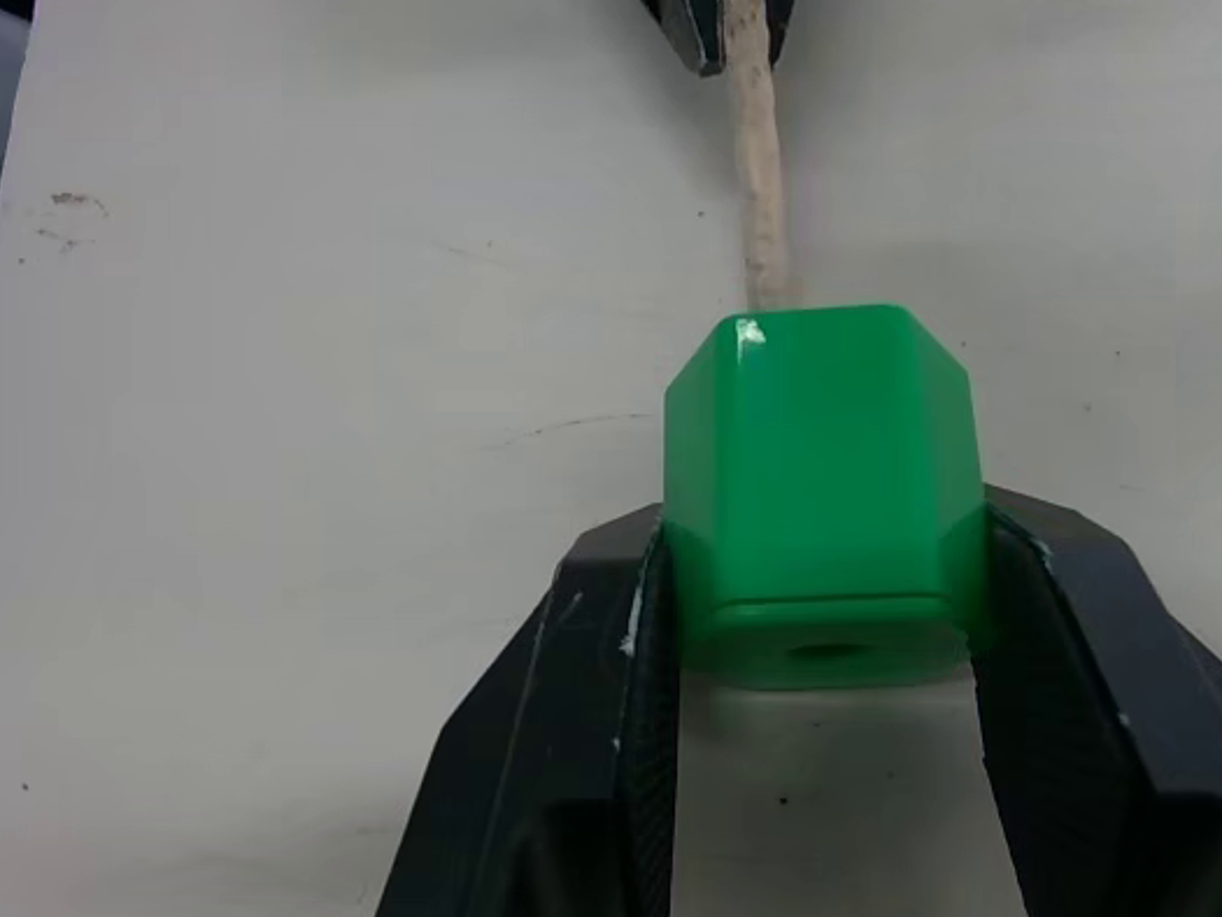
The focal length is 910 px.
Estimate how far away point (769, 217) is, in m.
0.104
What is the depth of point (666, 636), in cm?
7.8
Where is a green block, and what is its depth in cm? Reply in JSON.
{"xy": [825, 475], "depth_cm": 7.8}
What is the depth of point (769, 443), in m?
0.080
